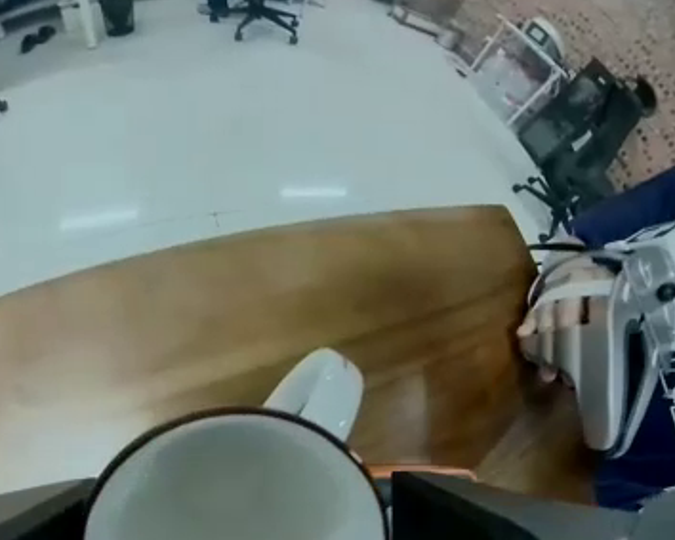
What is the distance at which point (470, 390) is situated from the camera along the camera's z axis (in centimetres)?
22.5

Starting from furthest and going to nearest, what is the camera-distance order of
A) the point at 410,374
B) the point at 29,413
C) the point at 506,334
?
1. the point at 506,334
2. the point at 410,374
3. the point at 29,413

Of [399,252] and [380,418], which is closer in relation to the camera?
[380,418]

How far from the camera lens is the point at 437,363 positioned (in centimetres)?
22.0

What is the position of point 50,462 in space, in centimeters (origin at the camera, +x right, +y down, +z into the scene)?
(-15.5, 10.1, 8.3)

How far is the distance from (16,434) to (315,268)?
22.5cm

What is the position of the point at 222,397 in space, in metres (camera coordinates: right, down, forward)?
(-0.063, 0.071, 0.142)

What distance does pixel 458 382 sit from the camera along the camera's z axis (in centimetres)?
22.3

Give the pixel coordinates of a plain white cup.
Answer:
(233, 539)

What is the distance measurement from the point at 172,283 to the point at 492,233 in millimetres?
321

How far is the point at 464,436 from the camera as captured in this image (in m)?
0.206

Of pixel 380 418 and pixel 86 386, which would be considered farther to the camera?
pixel 380 418

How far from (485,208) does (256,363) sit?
30.5 cm

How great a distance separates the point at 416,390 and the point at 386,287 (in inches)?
3.12

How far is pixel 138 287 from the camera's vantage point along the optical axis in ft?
0.476

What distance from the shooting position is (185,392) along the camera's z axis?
0.440 ft

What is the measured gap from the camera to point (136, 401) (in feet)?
0.396

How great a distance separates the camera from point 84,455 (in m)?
0.095
